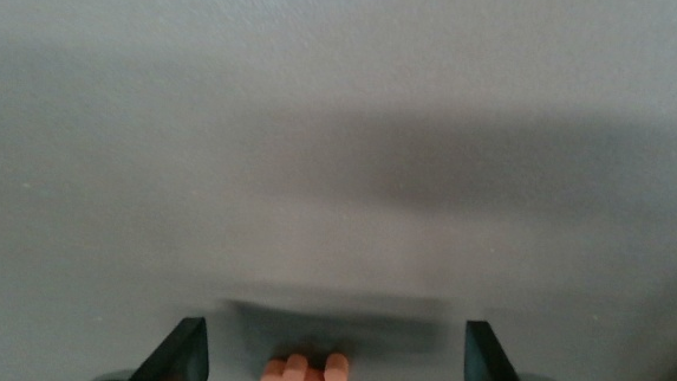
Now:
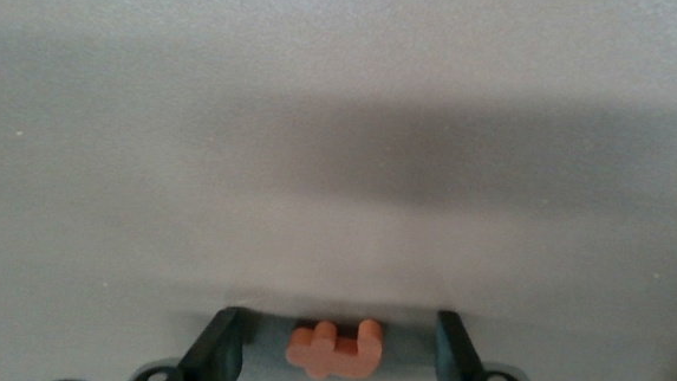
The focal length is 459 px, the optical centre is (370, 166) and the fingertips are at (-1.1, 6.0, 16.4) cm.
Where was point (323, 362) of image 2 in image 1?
out of view
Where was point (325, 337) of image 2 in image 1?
[296, 368]
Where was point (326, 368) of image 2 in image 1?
out of view
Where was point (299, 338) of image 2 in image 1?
[272, 369]
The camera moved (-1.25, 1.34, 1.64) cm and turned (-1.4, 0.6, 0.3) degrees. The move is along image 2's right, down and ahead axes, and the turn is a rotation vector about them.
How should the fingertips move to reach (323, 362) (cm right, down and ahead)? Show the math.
In image 1: out of view, so can't triangulate
Depth ≈ 14.4 cm
Right of the camera = (x − centre x) × depth ÷ focal length = (323 − 370) × 14.4 ÷ 459 = -1.5 cm
Down from the camera = (y − centre y) × depth ÷ focal length = (362 − 166) × 14.4 ÷ 459 = 6.1 cm
Offset = (right, down, depth) − fingertips = (-1.5, 6.1, 14.4) − (-1.1, 6.0, 16.4) = (-0.4, 0.1, -2.0) cm
Between the fingers? yes
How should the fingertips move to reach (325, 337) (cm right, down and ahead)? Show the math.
In image 1: (296, 368)
Lens distortion: small
Without the rotation = (296, 368) rotated by (1.4, -0.6, -0.3) degrees = (293, 355)
Shift in x = 293 − 325 = -32 px
Pixels from centre = 293 − 370 = -77 px
Depth = (focal length × move right − pixels from centre × move ahead) ÷ shift = (459 × (-1.25) − (-77) × 1.64) ÷ (-32) = (-573.75 − (-126.28)) ÷ (-32) = -447.47 ÷ (-32) = 14.0 cm
Right of the camera = (x − centre x) × depth ÷ focal length = (325 − 370) × 14.0 ÷ 459 = -1.4 cm
Down from the camera = (y − centre y) × depth ÷ focal length = (337 − 166) × 14.0 ÷ 459 = 5.2 cm
Offset = (right, down, depth) − fingertips = (-1.4, 5.2, 14.0) − (-1.1, 6.0, 16.4) = (-0.3, -0.8, -2.4) cm
Between the fingers? maybe
